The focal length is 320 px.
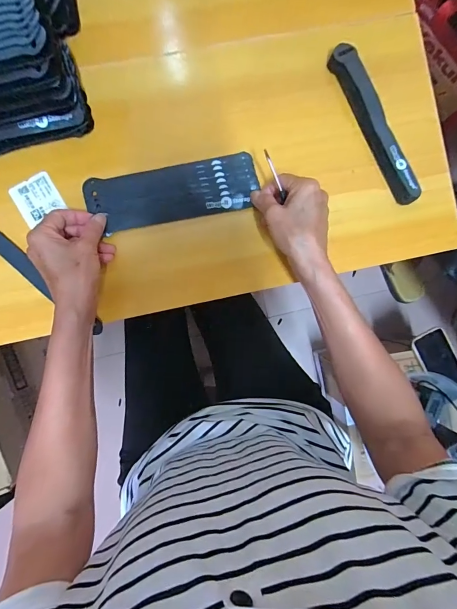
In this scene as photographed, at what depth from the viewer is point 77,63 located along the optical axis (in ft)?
1.24

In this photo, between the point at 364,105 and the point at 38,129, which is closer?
the point at 38,129

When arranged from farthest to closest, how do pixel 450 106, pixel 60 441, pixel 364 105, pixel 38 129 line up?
pixel 450 106
pixel 364 105
pixel 38 129
pixel 60 441

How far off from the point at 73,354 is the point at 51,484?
0.11 metres

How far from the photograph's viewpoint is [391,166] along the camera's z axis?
1.270ft

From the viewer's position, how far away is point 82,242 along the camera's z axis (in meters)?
0.33

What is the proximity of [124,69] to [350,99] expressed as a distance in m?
0.27

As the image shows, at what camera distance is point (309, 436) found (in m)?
0.42

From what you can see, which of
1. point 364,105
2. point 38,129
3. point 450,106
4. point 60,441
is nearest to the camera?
point 60,441

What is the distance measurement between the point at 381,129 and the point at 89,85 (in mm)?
350

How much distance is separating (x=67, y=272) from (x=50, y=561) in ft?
0.81

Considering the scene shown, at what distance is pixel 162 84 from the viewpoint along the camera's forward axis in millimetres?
385

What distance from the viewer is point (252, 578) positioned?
190mm

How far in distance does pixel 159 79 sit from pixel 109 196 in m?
0.15

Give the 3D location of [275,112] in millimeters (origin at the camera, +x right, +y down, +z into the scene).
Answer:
(57, -231, 388)

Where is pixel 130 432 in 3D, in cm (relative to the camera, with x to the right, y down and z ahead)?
(-14.9, 19.4, 48.9)

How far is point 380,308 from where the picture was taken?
0.93 meters

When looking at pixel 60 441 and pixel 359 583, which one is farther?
pixel 60 441

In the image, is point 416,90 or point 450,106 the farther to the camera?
point 450,106

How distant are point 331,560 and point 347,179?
380 millimetres

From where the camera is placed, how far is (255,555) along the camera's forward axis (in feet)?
0.66

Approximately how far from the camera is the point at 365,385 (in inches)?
12.79

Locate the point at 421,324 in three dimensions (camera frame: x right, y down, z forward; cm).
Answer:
(53.3, 5.6, 89.0)
